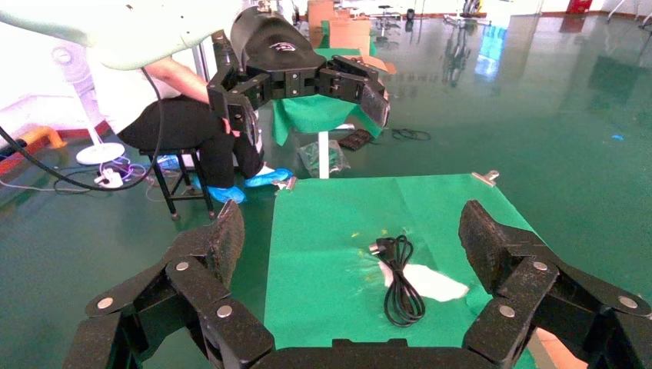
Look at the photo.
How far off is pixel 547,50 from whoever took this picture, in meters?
Somewhere near 4.558 m.

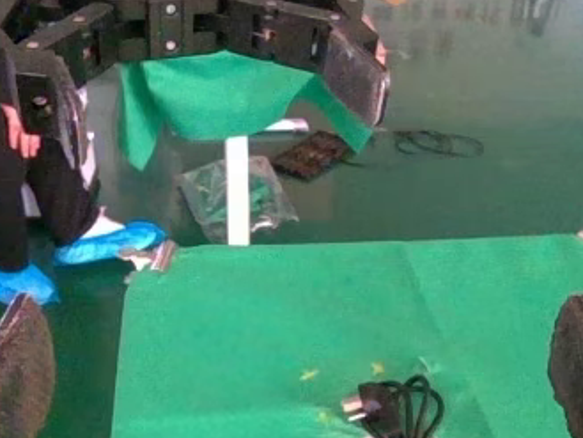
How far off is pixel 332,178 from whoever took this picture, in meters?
Somewhere near 2.361 m.

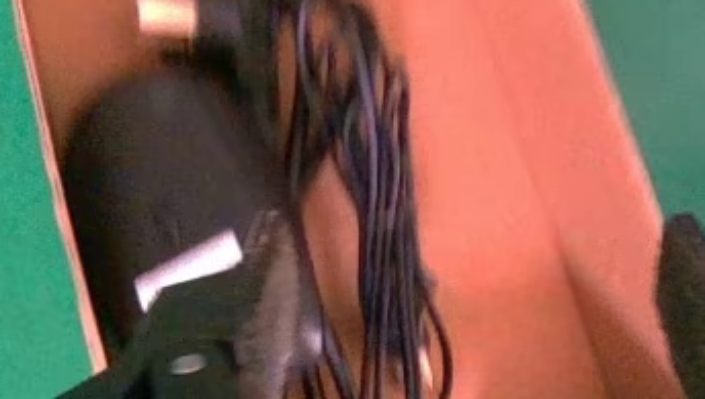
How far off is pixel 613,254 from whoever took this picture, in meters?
Somewhere near 0.331 m.

